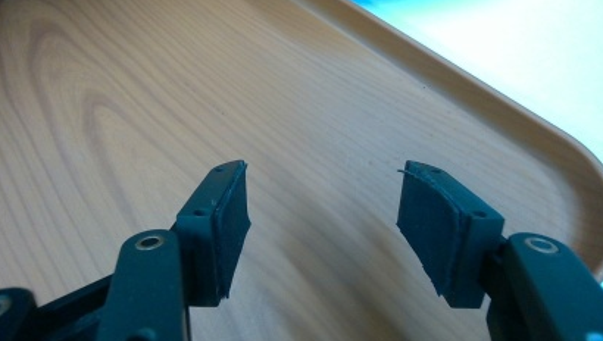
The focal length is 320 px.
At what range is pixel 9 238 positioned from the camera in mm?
149

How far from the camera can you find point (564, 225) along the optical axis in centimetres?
12.3

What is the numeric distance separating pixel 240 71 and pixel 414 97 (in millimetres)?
87

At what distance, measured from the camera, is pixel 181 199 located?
0.15 m

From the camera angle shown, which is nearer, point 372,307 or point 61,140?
point 372,307

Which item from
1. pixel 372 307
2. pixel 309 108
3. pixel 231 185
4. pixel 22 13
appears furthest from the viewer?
pixel 22 13

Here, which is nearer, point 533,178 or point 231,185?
point 231,185

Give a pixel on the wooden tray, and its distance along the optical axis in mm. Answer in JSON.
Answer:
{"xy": [96, 108], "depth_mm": 168}

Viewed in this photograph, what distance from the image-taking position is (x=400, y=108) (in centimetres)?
14.7

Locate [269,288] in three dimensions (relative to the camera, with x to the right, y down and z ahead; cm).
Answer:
(-1.3, 4.8, 12.9)

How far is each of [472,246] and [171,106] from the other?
5.81 inches

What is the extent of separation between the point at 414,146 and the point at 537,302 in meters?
0.09

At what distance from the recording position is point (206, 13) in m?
0.18

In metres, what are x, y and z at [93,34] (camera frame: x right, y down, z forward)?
(-0.123, -0.080, 0.186)

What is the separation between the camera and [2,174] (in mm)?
161

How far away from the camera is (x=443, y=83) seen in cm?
14.5

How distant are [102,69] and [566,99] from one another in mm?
231

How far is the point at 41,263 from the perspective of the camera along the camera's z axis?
14.3 cm
